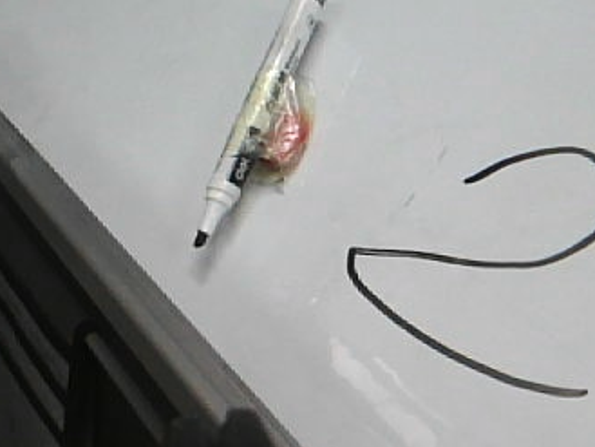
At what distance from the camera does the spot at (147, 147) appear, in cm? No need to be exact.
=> 46 centimetres
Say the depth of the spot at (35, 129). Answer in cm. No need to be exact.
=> 53 centimetres
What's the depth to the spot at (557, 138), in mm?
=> 330 millimetres
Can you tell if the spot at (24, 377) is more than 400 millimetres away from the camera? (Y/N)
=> Y
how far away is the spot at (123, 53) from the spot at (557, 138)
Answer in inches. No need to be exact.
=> 11 inches
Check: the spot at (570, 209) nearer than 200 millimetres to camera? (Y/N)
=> N
